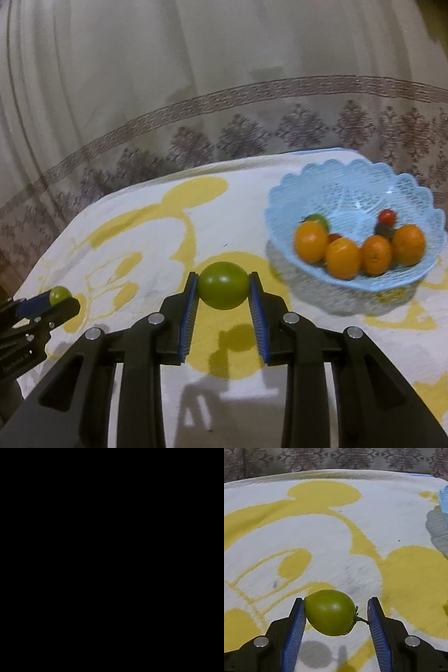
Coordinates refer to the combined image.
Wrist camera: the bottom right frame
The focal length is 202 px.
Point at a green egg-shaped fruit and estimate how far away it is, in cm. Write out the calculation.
Position in the image: (331, 612)
Opposite edges: (318, 590), (345, 634)
Span in pixels = √((345 − 318)² + (634 − 590)²) = 52 px
True span ≈ 3.0 cm
Depth = focal length × true span ÷ span in pixels = 202 × 3.0 ÷ 52 = 11.7 cm
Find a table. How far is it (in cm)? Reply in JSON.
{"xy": [240, 538], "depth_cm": 28.4}
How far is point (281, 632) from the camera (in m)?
0.081
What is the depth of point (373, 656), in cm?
17.4
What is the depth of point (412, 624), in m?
0.199
